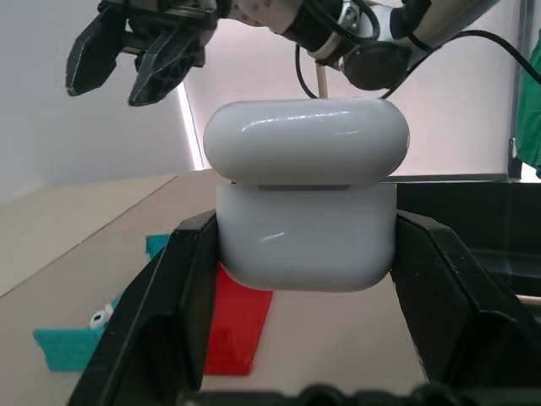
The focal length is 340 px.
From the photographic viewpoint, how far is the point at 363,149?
7.4cm

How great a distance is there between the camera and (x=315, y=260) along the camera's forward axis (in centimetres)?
8.5

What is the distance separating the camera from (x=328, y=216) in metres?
0.086

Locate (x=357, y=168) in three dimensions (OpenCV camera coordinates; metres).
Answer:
(0.020, -0.008, 0.076)

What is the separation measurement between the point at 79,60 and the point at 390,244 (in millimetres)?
184

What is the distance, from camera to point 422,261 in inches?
2.95

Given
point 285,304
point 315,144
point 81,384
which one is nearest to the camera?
point 81,384

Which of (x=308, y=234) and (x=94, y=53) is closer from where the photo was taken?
(x=308, y=234)

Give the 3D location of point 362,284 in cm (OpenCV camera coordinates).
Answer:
(2.4, 2.1, 8.6)

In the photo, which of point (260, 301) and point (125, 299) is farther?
point (260, 301)

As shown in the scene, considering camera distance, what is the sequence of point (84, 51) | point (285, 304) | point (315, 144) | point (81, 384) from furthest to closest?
1. point (285, 304)
2. point (84, 51)
3. point (315, 144)
4. point (81, 384)

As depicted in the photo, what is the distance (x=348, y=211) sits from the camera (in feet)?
0.280

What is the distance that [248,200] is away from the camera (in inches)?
3.46

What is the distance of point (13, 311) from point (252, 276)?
0.329 m

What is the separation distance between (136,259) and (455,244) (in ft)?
1.180

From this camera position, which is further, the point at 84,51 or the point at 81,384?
the point at 84,51

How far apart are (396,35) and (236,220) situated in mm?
310

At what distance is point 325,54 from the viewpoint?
33.4 centimetres

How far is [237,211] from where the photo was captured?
8.8cm

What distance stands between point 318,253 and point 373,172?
0.025 meters

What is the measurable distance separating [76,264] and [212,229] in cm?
36.7

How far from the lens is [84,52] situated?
176 mm

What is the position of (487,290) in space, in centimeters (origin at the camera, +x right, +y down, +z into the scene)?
(4.0, 1.6, 6.0)
